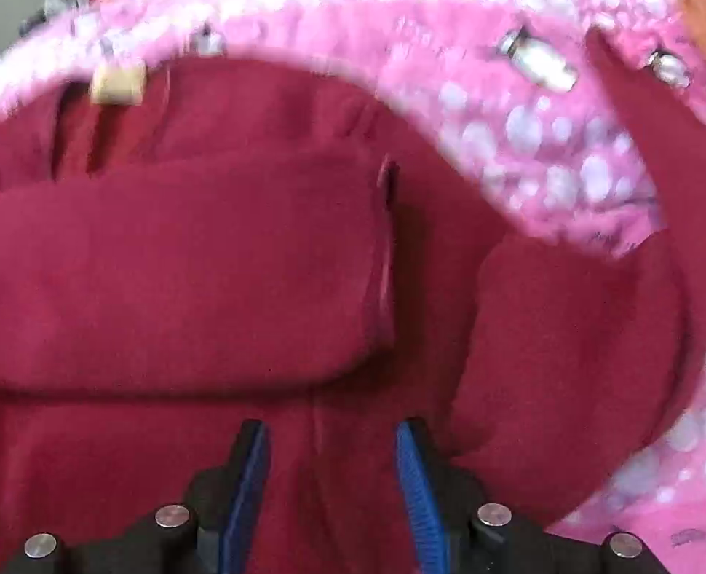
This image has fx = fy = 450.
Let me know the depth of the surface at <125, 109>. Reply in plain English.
Looks like 207 millimeters.
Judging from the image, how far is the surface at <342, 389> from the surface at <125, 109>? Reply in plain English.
188 millimeters or so.
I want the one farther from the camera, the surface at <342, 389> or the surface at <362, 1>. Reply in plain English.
It's the surface at <362, 1>.
